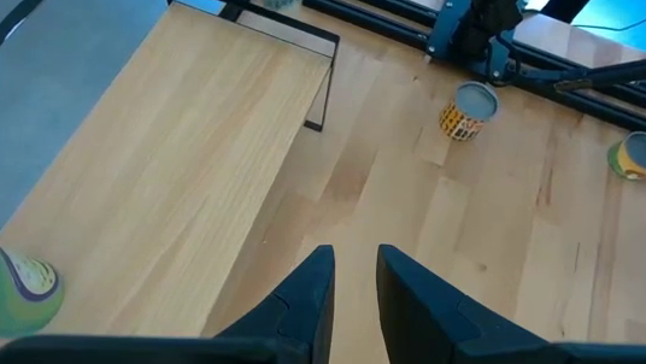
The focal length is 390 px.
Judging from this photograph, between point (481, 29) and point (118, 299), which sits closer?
point (118, 299)

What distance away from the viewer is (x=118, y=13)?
1.682 m

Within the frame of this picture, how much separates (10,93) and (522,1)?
1744mm

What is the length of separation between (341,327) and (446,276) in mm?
151

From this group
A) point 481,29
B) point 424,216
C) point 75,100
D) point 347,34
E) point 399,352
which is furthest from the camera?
point 75,100

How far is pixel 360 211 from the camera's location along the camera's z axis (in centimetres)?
52.5

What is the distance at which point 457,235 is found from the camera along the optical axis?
52.4 centimetres

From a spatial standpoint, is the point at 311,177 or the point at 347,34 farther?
the point at 347,34

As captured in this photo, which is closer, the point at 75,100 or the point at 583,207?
the point at 583,207

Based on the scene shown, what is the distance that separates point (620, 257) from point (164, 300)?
583 millimetres

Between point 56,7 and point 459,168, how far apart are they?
187.6 centimetres

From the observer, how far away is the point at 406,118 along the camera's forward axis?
1.941 feet

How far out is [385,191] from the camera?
1.771 ft

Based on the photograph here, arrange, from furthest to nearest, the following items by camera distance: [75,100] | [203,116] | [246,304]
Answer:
[75,100]
[246,304]
[203,116]

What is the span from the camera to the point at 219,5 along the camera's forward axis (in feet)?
1.479

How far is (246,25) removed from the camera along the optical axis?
0.442 metres

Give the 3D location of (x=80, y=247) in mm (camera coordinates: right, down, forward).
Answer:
(-206, 56, 324)

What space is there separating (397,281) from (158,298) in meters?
0.287

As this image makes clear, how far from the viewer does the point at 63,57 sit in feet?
5.143

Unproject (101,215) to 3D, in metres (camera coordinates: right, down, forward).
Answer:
(-0.195, 0.029, 0.338)

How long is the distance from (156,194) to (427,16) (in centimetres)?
52.8

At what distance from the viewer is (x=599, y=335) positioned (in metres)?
0.490

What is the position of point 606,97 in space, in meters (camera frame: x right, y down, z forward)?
(0.459, -0.137, 0.636)
